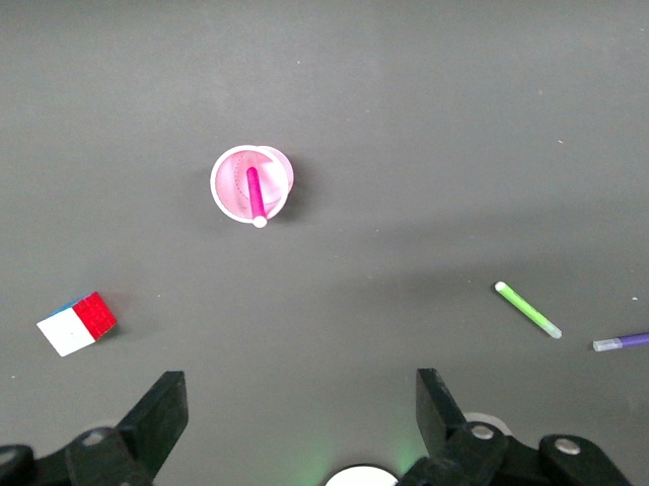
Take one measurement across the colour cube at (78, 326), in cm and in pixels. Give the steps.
True size ≈ 6.3 cm
Opposite edges: (65, 306), (90, 343)
Apparent size = √((90 - 65)² + (343 - 306)²) = 45 px
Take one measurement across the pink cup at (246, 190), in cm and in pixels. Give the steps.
True size ≈ 9.4 cm
Opposite edges: (235, 220), (265, 145)
Apparent size = √((265 - 235)² + (220 - 145)²) = 81 px
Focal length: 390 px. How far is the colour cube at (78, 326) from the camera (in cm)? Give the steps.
Distance from the camera = focal length × true size / apparent size = 390 × 6.3 / 45 = 54.6 cm
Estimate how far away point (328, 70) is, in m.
0.507
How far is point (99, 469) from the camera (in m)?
0.090
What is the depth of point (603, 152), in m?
0.529
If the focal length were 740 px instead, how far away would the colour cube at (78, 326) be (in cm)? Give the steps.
Distance from the camera = focal length × true size / apparent size = 740 × 6.3 / 45 = 103.6 cm
